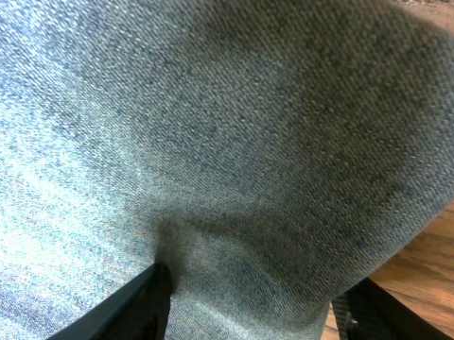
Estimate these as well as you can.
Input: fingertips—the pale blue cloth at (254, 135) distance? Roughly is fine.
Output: Approx. 2 inches.
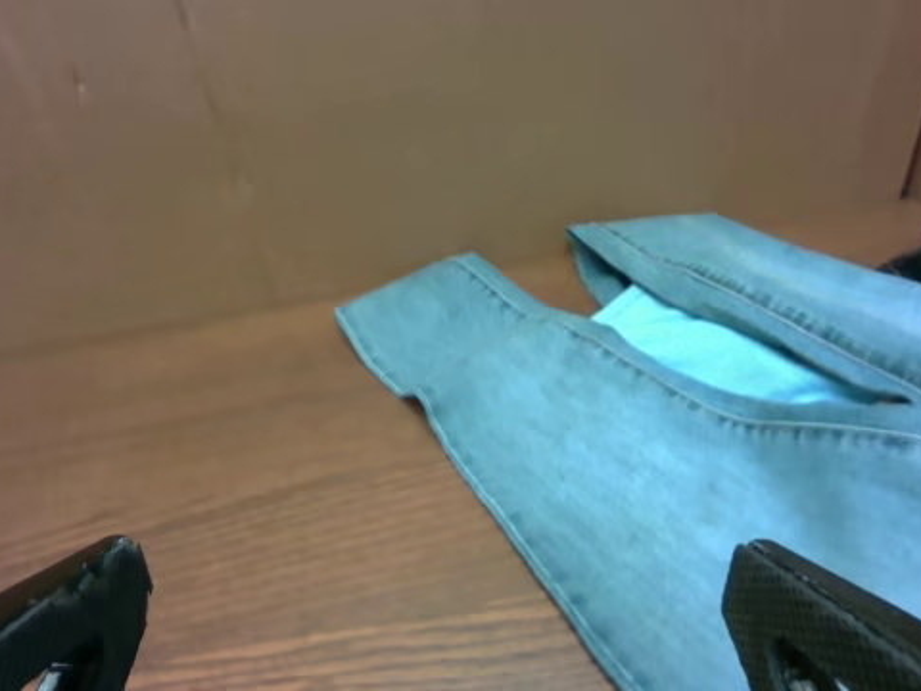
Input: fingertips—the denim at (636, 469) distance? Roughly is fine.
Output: Approx. 13 inches.
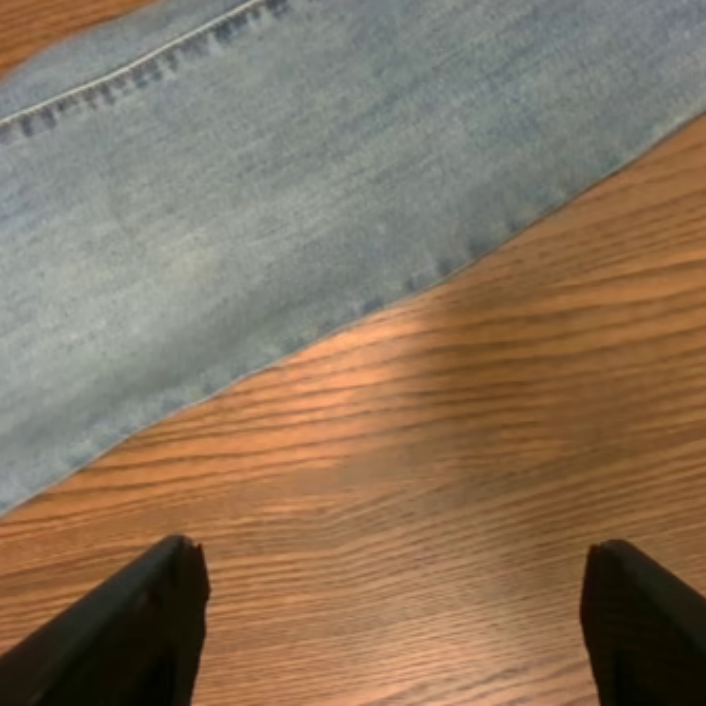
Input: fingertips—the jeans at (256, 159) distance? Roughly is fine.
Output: Approx. 9 inches.
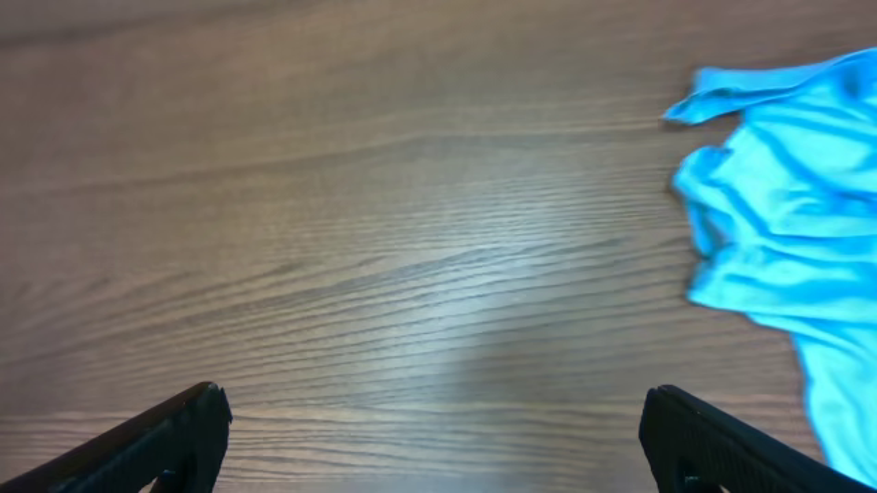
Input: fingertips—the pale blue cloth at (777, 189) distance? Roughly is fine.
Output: Approx. 14 inches.
